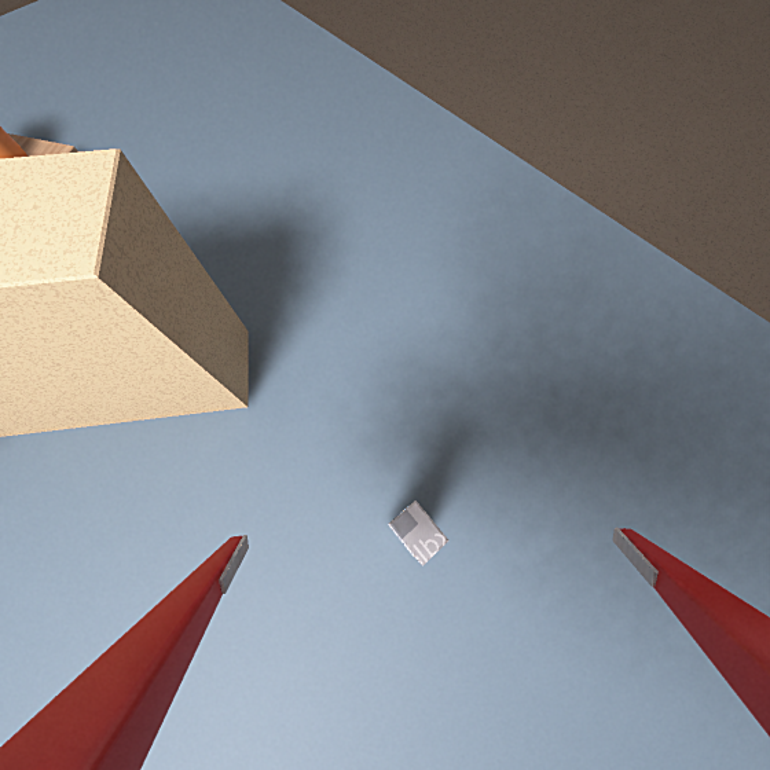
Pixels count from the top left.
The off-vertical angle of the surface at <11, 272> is 90°.
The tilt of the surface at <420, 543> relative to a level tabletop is 1°.
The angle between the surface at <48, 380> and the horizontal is 90°.
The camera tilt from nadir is 21°.
